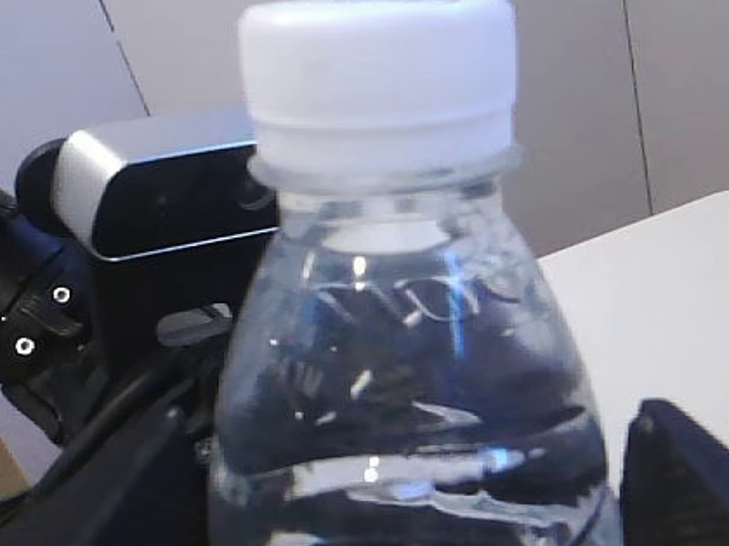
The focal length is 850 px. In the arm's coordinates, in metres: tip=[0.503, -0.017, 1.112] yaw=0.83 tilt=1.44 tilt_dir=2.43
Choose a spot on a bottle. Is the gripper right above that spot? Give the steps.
Bottle: pixel (408, 389)
Going straight down, the gripper lands at: (403, 428)
Error right in the image: about 0.004 m
Error up in the image: about -0.010 m (measured in the arm's xy plane; from this camera angle, the point appears above the landing spot)
Image right, in the arm's axes = (cos(yaw), sin(yaw)) = (cos(0.83), sin(0.83)) = (0.675, 0.738)
Image up, in the arm's axes = (-sin(yaw), cos(yaw)) = (-0.738, 0.675)
Move = error right * image right + error up * image up = 0.004 * (0.675, 0.738) + (-0.010) * (-0.738, 0.675) = (0.010, -0.004) m
Target = tip + move = (0.503, -0.017) + (0.010, -0.004) = (0.513, -0.021) m
Length of the move = sqrt(0.010^2 + (-0.004)^2) = 0.011 m
Lined up (within 0.02 m)? 0.011 < 0.02, so yes
